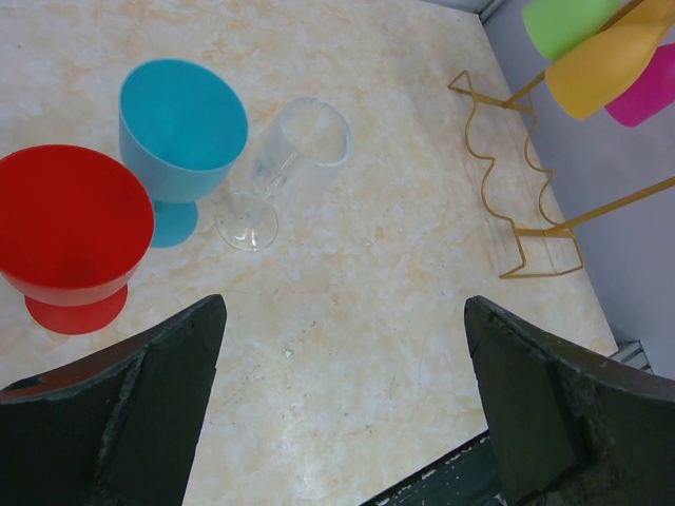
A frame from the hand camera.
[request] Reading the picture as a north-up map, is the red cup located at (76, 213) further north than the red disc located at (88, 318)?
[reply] yes
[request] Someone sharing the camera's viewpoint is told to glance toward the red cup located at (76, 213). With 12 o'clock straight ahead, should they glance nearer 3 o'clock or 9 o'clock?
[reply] 9 o'clock
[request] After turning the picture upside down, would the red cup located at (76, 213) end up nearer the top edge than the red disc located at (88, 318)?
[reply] no
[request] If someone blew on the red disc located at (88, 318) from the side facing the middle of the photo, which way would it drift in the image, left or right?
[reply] left
